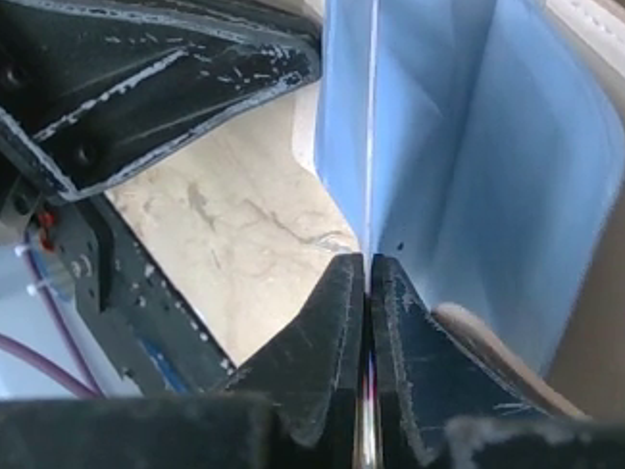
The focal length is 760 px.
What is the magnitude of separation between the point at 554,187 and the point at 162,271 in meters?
0.28

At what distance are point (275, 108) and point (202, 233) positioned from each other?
0.10 meters

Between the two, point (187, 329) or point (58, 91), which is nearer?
point (58, 91)

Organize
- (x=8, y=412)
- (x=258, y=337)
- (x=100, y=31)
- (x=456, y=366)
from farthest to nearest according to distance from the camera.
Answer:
(x=258, y=337), (x=100, y=31), (x=456, y=366), (x=8, y=412)

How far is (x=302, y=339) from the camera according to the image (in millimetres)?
100

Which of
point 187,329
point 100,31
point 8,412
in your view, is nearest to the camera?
point 8,412

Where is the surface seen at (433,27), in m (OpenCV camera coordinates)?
(0.025, -0.043, 0.155)

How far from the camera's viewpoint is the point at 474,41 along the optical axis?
0.500 feet

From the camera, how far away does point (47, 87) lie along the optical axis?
0.684 feet

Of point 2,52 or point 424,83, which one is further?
point 2,52

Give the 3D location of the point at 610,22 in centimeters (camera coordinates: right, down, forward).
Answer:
(5.4, -3.9, 13.2)

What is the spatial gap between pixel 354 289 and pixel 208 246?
21.7 centimetres

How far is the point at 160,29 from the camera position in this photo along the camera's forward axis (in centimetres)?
19.7

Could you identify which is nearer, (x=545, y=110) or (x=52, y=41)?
(x=545, y=110)

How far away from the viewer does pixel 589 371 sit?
0.16m

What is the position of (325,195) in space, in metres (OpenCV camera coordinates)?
(0.005, -0.013, 0.244)

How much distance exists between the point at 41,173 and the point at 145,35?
0.159 ft

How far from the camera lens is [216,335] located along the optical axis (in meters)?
0.36

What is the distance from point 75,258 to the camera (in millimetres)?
462

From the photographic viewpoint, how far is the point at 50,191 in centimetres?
21.8

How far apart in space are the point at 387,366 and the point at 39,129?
14.8 centimetres

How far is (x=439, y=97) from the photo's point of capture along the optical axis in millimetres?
158

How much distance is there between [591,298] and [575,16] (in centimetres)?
5.9
